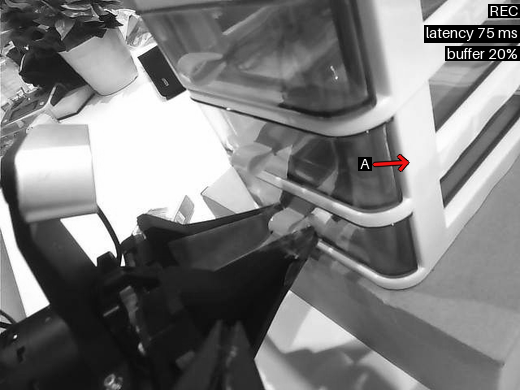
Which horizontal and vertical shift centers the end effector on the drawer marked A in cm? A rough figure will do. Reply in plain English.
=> It needs 6cm to the right and 2cm up.
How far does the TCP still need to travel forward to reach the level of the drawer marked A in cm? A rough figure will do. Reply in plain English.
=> I'd say 6cm.
